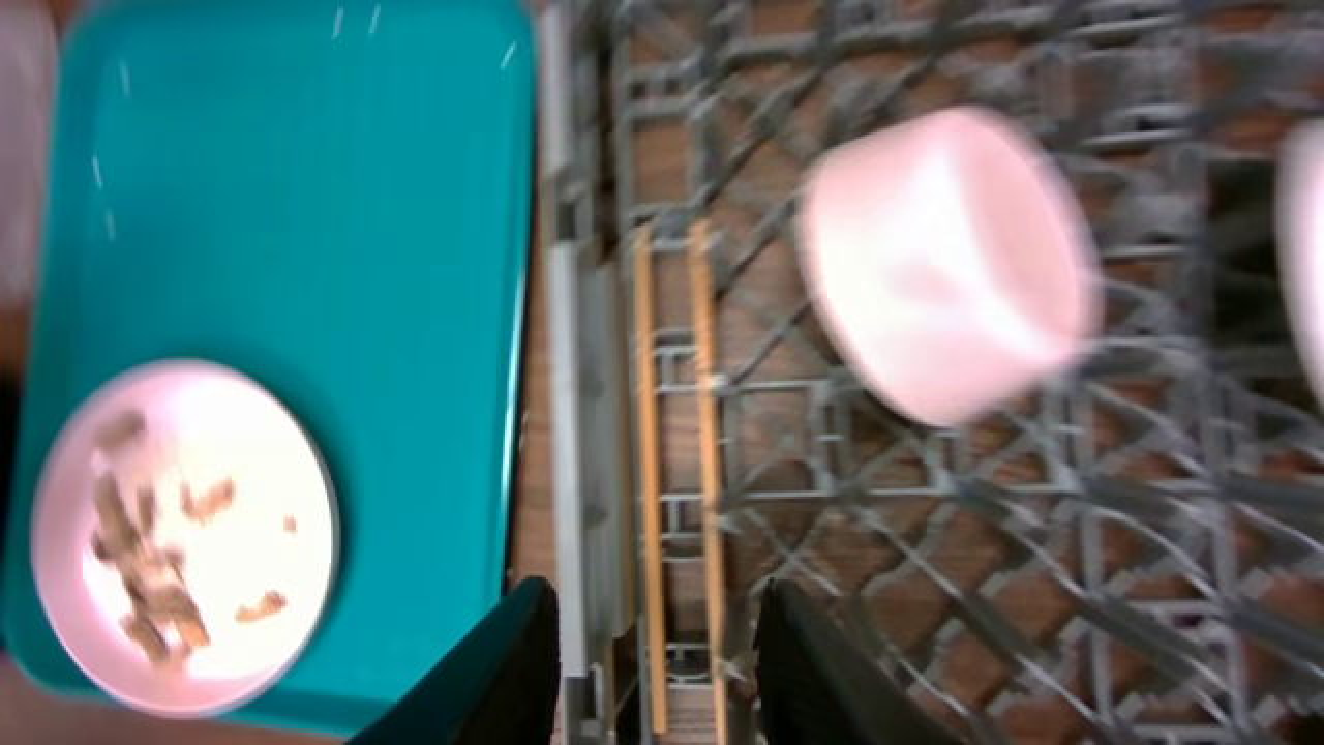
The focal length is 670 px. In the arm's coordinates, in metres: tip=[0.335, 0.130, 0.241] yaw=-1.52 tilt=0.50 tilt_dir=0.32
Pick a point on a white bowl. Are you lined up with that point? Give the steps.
White bowl: pixel (948, 261)
Going straight down, the gripper lands at: (728, 470)
Offset right in the picture ≈ 0.072 m
Offset up in the picture ≈ 0.074 m
Picture right, in the arm's axes = (cos(yaw), sin(yaw)) = (cos(-1.52), sin(-1.52)) = (0.051, -0.999)
Picture up, in the arm's axes = (-sin(yaw), cos(yaw)) = (0.999, 0.051)
Move = offset right × picture right + offset up × picture up = 0.072 × (0.051, -0.999) + 0.074 × (0.999, 0.051) = (0.078, -0.068) m
Target = tip + move = (0.335, 0.130) + (0.078, -0.068) = (0.413, 0.062) m
Length of the move = √(0.078² + (-0.068)²) = 0.103 m
Lined up (within 0.02 m)? 0.103 ≥ 0.02, so no
